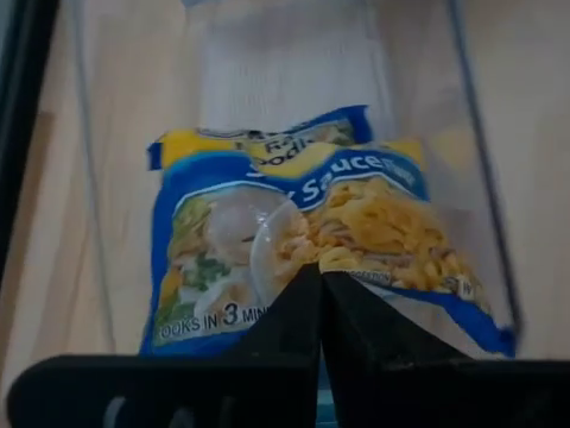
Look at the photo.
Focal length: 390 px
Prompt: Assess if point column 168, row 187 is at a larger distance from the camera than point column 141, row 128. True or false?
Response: false

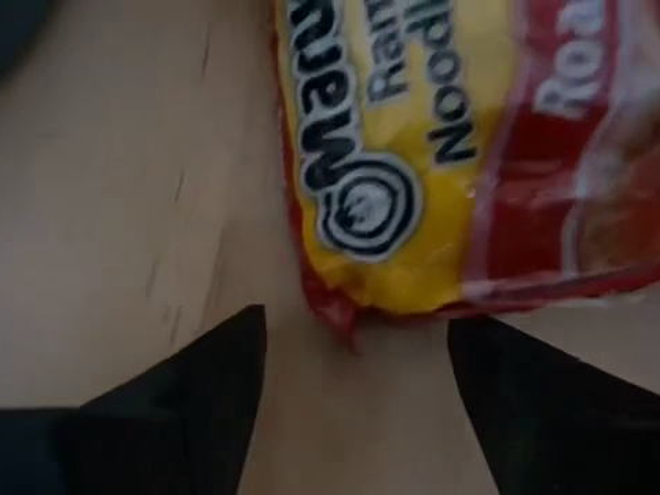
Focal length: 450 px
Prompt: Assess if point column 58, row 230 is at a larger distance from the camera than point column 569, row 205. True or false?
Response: true

